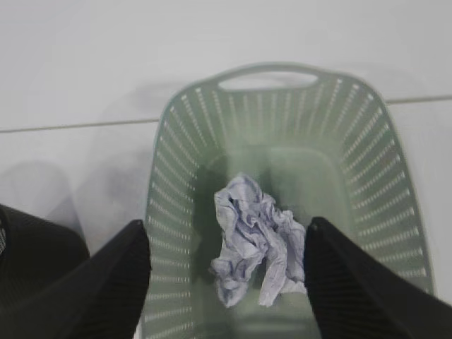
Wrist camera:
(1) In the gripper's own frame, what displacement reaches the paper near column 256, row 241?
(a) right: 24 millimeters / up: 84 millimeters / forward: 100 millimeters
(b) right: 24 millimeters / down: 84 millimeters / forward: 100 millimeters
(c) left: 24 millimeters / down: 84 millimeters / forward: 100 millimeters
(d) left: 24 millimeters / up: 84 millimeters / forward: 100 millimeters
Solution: (b)
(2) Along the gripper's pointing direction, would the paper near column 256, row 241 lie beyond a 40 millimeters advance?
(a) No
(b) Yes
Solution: (b)
